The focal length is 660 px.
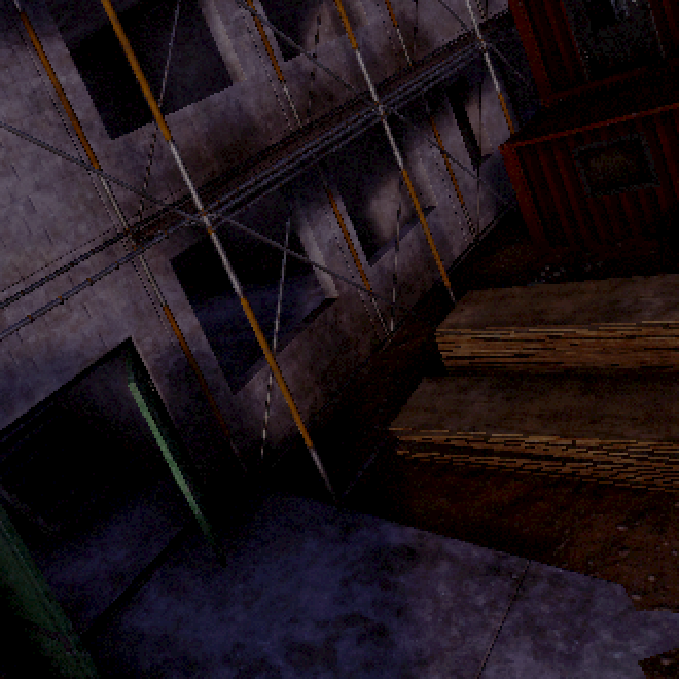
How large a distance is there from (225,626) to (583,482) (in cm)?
415

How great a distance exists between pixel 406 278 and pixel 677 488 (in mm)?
6630

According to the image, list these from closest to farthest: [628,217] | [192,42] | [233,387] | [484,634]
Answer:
[484,634]
[233,387]
[628,217]
[192,42]

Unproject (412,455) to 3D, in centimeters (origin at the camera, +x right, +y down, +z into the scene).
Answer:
(84, 140, 904)

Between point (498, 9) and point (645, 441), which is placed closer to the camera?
point (645, 441)

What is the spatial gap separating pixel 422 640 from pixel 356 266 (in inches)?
248

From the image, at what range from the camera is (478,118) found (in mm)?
16020

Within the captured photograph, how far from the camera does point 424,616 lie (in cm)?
708

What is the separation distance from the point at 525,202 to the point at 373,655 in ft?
27.6

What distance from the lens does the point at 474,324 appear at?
31.8 feet

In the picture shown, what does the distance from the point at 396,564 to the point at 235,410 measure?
10.3 ft

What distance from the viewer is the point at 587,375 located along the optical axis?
8.63 meters

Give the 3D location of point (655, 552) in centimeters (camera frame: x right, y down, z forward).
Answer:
(277, 185, 703)

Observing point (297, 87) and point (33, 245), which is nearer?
point (33, 245)

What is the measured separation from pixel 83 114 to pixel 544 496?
23.1ft

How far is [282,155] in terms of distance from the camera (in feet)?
29.2

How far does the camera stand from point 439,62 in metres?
11.8

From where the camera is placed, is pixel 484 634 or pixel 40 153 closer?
pixel 484 634

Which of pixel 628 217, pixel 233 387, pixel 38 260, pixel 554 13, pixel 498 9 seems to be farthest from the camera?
pixel 498 9

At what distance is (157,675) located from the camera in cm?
720

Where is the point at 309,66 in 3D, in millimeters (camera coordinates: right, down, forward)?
(-534, -4849, 11189)

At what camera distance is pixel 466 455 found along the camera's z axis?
858cm

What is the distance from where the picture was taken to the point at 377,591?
7.46 metres
